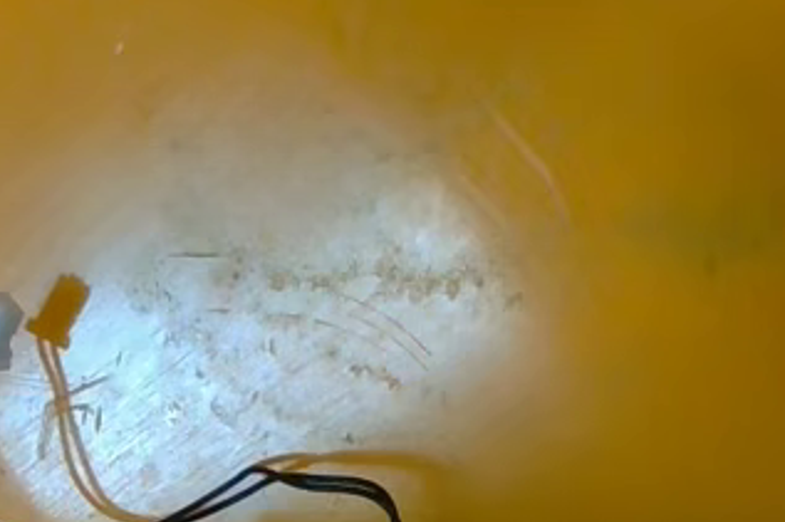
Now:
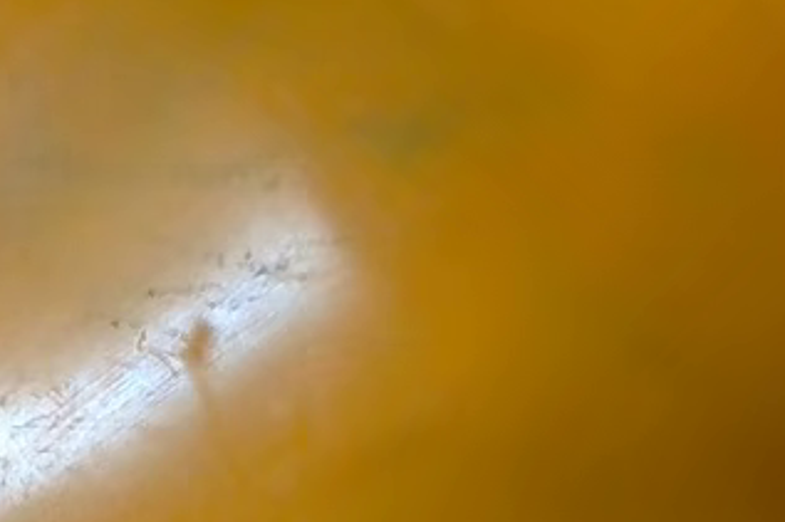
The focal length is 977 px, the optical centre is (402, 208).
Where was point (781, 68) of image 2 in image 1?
out of view
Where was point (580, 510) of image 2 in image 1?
out of view
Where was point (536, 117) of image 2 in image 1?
out of view
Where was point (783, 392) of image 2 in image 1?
out of view
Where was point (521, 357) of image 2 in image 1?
out of view
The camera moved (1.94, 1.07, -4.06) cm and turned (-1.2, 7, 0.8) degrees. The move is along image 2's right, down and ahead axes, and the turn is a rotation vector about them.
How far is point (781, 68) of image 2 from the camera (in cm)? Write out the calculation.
In image 1: out of view, so can't triangulate
Depth by eye ~ 14.3 cm
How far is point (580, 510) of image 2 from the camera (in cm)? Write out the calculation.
In image 1: out of view, so can't triangulate
Depth by eye ~ 14.9 cm
